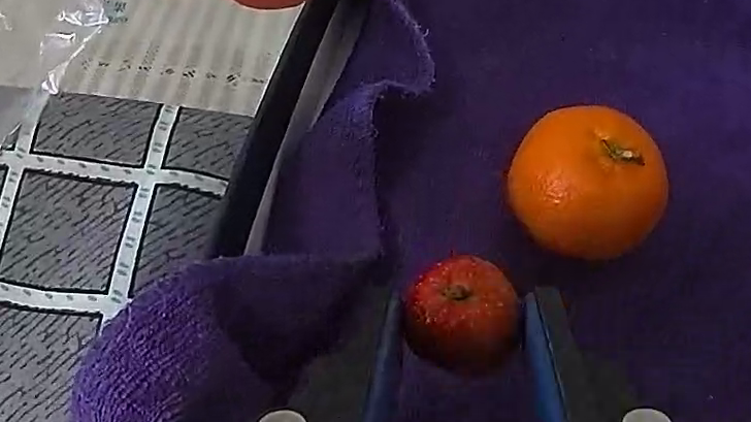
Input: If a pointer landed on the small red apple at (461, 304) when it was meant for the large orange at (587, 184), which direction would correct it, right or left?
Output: right
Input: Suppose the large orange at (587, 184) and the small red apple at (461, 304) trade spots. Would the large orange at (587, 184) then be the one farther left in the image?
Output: yes
